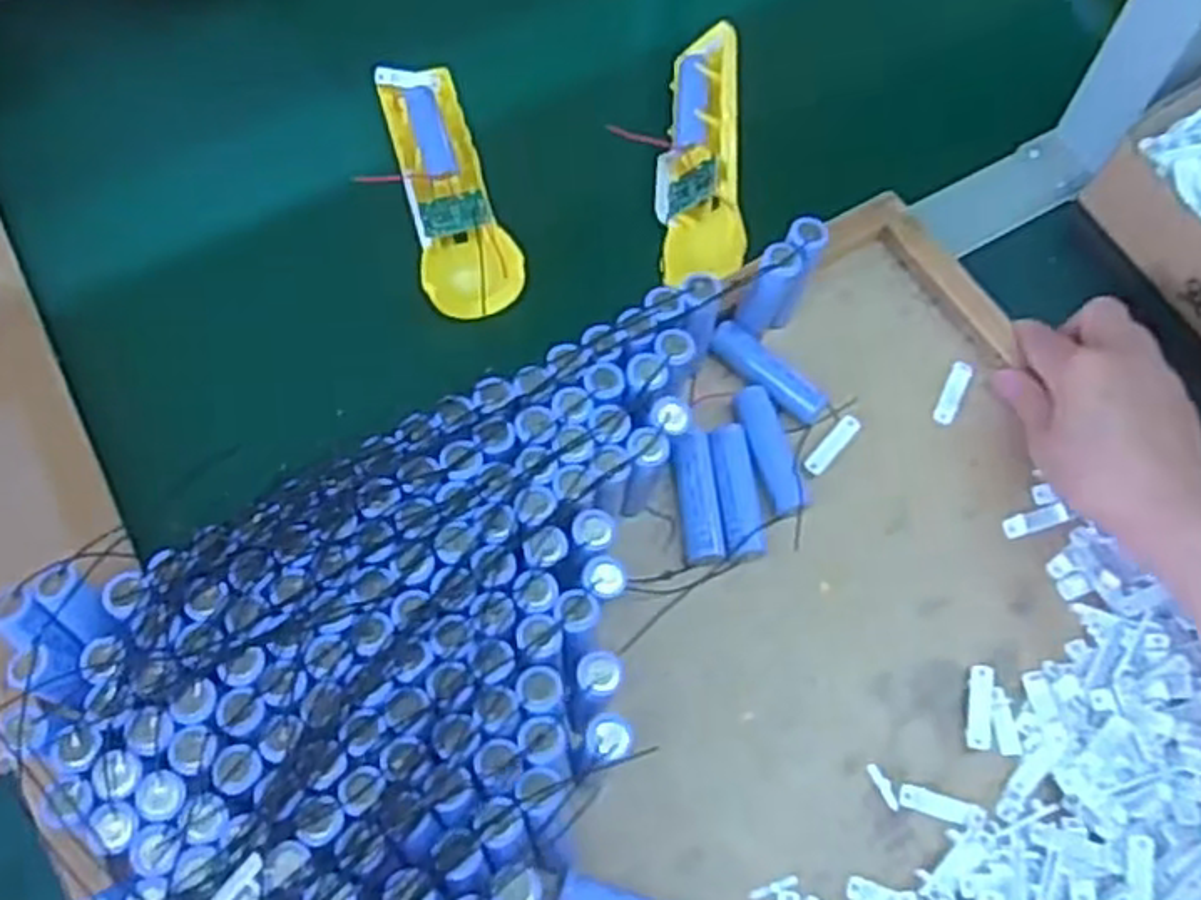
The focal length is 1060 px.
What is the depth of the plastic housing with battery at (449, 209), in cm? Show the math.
Opposite edges: (427, 68), (483, 319)
True size ≈ 13.8 cm
Size in pixels = √((483 − 427)² + (319 − 68)²) = 257 px
Depth = focal length × true size / size in pixels = 1060 × 13.8 / 257 = 56.9 cm
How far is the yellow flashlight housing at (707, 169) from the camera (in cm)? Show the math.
Opposite edges: (711, 27), (723, 279)
True size ≈ 13.9 cm
Size in pixels = √((723 − 711)² + (279 − 27)²) = 252 px
Depth = focal length × true size / size in pixels = 1060 × 13.9 / 252 = 58.5 cm
